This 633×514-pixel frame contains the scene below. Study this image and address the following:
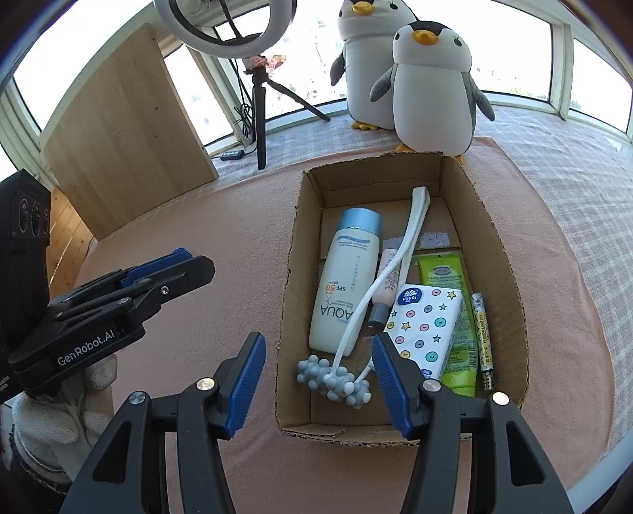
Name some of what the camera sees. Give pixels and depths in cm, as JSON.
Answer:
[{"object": "green tube", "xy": [467, 335], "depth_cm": 16.4}, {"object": "white bottle", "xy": [348, 285], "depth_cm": 20.4}, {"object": "tissue pack", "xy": [427, 328], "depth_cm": 15.4}]

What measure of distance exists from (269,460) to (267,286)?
18.4 cm

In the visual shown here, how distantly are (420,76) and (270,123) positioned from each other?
15.18 inches

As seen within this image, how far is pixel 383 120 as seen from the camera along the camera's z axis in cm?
35.6

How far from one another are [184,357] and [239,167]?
0.370 metres

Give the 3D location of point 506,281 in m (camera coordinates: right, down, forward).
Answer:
(0.141, 0.005, 0.143)

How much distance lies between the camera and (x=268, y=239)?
307 millimetres

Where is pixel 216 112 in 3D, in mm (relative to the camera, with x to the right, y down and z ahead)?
(-241, -386, 451)

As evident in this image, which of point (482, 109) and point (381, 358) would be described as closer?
point (381, 358)

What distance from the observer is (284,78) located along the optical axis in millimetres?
403

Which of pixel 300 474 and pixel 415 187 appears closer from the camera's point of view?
pixel 300 474

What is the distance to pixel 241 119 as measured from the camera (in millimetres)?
408

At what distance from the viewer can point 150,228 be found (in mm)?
446

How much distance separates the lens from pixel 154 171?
41.8cm

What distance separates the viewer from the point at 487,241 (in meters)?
0.168

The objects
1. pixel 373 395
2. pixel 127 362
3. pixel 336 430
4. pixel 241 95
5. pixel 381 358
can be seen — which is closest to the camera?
pixel 381 358

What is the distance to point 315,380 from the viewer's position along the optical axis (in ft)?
0.511

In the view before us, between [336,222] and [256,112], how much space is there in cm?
27.0
